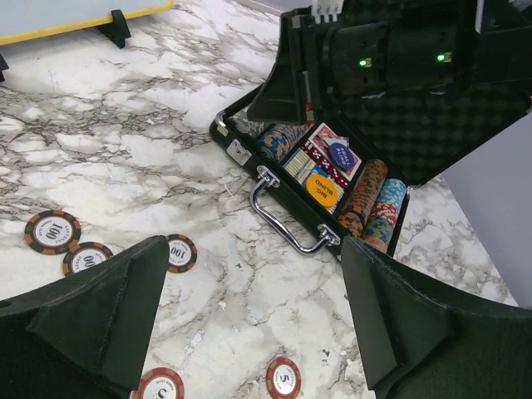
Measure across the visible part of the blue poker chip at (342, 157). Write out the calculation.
Actual size ~ 4.5 cm
Edges: (333, 144), (350, 168)
Size in the image = sqrt((350 - 333)**2 + (168 - 144)**2) = 29 px
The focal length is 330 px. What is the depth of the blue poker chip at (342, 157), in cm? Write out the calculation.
Distance = focal length * actual size / size in the image = 330 * 4.5 / 29 = 51.2 cm
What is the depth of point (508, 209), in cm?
66.2
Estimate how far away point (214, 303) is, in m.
0.319
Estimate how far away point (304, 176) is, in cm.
43.0
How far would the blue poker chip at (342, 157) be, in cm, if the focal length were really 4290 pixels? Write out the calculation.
Distance = focal length * actual size / size in the image = 4290 * 4.5 / 29 = 665.7 cm
